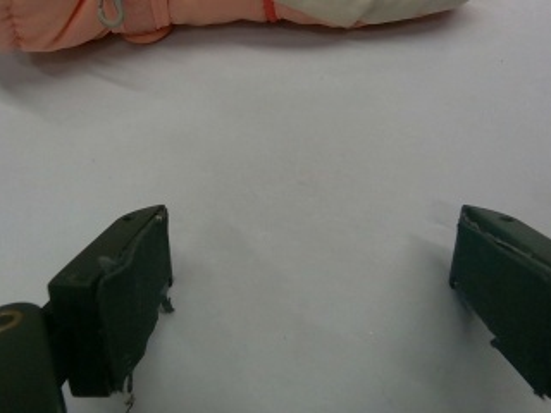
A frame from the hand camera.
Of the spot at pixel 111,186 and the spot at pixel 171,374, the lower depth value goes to the spot at pixel 171,374.
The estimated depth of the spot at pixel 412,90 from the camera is one hundred forty-one millimetres.
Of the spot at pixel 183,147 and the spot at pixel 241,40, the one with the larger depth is the spot at pixel 241,40.
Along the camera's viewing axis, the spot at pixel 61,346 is sixty-one millimetres out.
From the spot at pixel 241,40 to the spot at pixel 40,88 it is seventy-nine millimetres.
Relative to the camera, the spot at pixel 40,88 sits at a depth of one hundred forty millimetres.
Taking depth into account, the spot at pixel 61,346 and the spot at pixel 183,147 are eighty millimetres apart.
